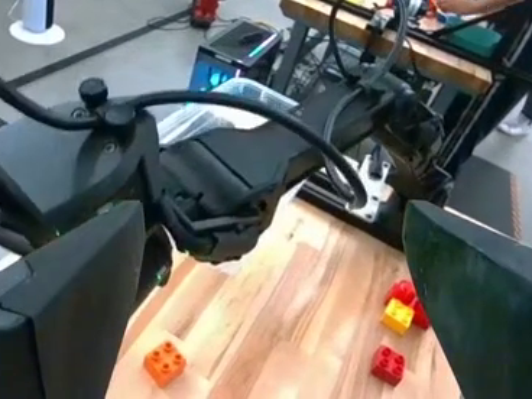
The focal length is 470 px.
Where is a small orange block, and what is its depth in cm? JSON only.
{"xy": [164, 363], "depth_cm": 48.2}
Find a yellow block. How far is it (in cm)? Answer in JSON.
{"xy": [398, 312], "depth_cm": 60.8}
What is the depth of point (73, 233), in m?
0.08
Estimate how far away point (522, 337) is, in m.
0.07
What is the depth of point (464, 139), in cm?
199.6
